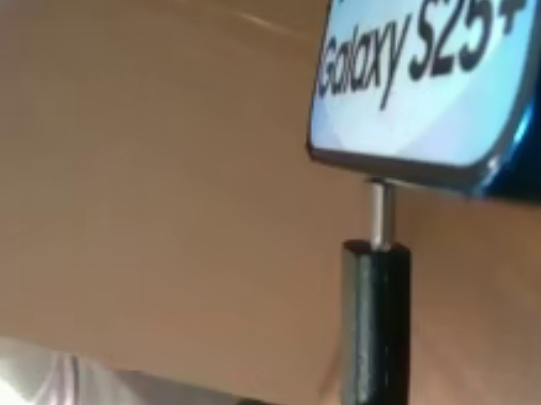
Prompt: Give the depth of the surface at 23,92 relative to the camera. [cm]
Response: Roughly 83.6 centimetres

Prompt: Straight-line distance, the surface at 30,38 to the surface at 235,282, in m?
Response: Roughly 0.328 metres

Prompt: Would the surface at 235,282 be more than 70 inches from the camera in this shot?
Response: No

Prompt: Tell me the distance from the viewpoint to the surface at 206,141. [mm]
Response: Roughly 862 millimetres

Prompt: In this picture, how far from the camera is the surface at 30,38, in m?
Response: Roughly 0.824 metres

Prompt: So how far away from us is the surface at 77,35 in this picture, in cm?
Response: Roughly 82.7 centimetres

